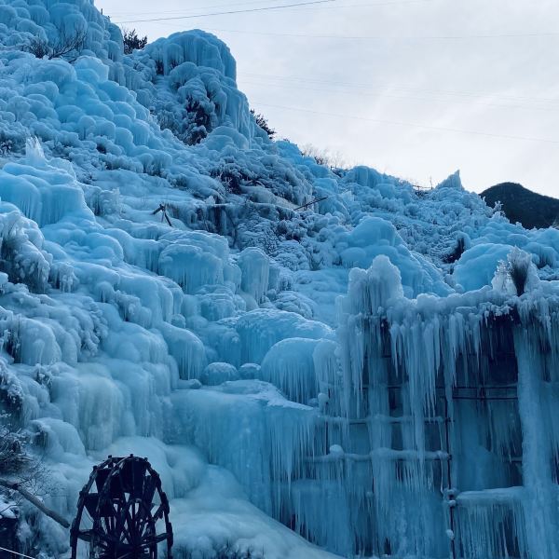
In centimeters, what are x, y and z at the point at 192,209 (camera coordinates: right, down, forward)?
(-257, -208, 2122)

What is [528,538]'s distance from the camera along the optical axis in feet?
36.0

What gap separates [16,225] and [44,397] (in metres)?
3.52

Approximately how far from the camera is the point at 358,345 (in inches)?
490

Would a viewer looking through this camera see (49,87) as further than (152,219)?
Yes

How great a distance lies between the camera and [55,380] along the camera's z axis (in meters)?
10.7

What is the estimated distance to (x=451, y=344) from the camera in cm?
1188

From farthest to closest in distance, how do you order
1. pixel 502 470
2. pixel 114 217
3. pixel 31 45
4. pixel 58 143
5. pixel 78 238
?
pixel 31 45 > pixel 58 143 > pixel 114 217 > pixel 78 238 > pixel 502 470

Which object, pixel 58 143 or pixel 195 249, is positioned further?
pixel 58 143

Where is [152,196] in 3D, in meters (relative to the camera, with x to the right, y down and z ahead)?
(-3.80, -2.49, 21.48)

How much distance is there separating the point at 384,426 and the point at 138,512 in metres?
4.30

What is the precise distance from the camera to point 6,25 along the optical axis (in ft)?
93.2

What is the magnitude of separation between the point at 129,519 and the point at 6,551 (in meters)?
2.41

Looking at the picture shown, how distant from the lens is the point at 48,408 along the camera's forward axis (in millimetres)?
10391

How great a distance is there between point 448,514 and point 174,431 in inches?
191

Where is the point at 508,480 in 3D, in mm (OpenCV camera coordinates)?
(3770, 3309, 11844)

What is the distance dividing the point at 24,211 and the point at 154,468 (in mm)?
6828

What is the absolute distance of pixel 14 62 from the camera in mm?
24453

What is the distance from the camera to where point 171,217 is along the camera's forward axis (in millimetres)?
20359

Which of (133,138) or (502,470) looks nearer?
(502,470)

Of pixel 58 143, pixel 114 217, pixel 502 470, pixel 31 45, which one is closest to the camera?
pixel 502 470

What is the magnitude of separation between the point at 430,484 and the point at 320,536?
6.68 ft

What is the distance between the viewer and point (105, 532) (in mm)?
10023
